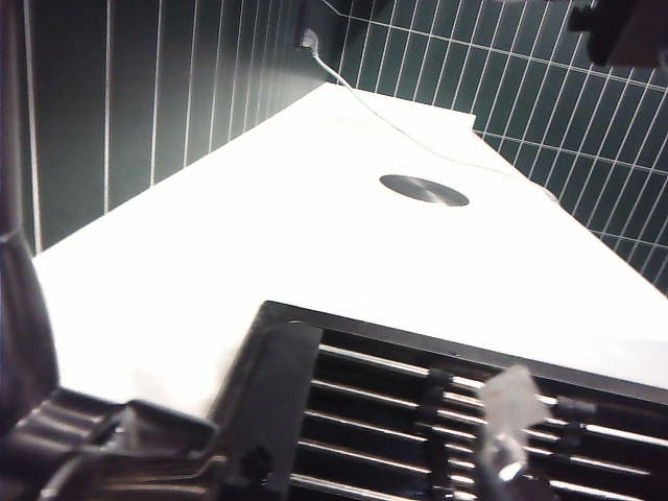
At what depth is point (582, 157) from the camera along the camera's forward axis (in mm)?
1858

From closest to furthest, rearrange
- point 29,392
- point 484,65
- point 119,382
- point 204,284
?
1. point 29,392
2. point 119,382
3. point 204,284
4. point 484,65

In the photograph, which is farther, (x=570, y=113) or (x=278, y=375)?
(x=570, y=113)

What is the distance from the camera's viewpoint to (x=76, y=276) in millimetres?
310

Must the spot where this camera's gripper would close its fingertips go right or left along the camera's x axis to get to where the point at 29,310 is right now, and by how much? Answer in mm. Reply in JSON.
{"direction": "left", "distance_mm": 78}

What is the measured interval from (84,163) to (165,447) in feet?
0.777

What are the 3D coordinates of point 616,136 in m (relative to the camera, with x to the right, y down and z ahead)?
(1.042, -0.441, 1.817)

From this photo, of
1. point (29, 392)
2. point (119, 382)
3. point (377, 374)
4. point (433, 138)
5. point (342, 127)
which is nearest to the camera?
point (29, 392)

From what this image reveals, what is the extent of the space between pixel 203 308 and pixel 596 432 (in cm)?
31.8

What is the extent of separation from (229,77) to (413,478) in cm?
47.7

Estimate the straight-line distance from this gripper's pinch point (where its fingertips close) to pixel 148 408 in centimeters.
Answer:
7.1

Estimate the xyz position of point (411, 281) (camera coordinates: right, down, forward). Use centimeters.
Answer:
(7.2, 3.1, 49.5)

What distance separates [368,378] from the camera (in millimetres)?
368

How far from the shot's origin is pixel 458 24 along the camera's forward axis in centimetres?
172.1

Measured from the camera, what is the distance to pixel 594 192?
1907mm

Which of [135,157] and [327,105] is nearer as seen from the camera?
[135,157]

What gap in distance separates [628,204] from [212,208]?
1877mm

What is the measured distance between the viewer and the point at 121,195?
1.213 feet

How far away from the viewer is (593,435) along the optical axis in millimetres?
370

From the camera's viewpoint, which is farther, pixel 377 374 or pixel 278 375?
pixel 377 374

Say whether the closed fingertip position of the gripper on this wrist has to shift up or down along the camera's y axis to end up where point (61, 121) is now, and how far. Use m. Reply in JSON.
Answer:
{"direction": "up", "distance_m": 0.113}

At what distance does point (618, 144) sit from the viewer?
5.997 feet

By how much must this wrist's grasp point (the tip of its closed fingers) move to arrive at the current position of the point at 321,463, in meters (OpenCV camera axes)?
(-0.006, 0.114, 0.246)

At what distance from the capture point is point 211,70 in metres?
0.507

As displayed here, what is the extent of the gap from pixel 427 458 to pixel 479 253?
12.45 inches

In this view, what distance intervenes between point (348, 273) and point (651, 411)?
0.918 feet

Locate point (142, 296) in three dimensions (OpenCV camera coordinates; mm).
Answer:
(-154, 35, 367)
